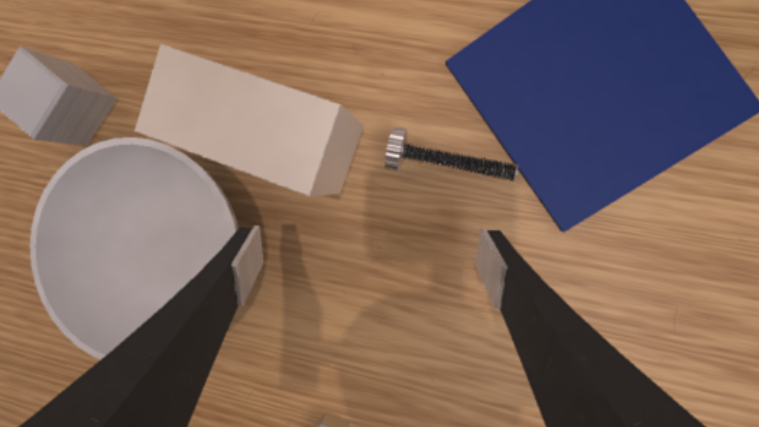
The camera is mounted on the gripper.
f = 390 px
Compute the lateral displacement of the tile located at x=602, y=83 from the center of the fingertips.

The lateral move that lines the hand up with the tile located at x=602, y=83 is 97 millimeters right.

The block located at x=51, y=99 is the target. How far do I shift sideways and vertically to align?

To aim the arm at the block located at x=51, y=99, jog it 141 millimeters left and 49 millimeters up.

The block located at x=249, y=123 closer than 34 millimeters to the fingertips? Yes or no?

No

To aim at the bolt, where should the TCP go, across and up or down?

Pointing the fingers straight at the bolt calls for a shift of 35 millimeters right and 26 millimeters up.

How far away along the pointing direction is the tile located at x=602, y=83 from the gripper fingertips?

Ignoring sideways offset, the tile located at x=602, y=83 is ahead of the fingertips along the gripper's pointing direction by 37 millimeters.

In the direction the gripper is pointing, how far off is the block located at x=51, y=99?

For the fingertips to be even with the block located at x=51, y=99, the arm must advance 44 millimeters.

In the wrist cam view, is the tile located at x=602, y=83 up or down from where the gripper points, and by how much?

In the tool frame, the up-or-down offset from the tool line to the tile located at x=602, y=83 is 56 millimeters up.

What move in the gripper's own frame would carry the fingertips to pixel x=726, y=117?

Measured from the fingertips in the gripper frame, pixel x=726, y=117 lies 144 millimeters right, 44 millimeters up and 25 millimeters forward.

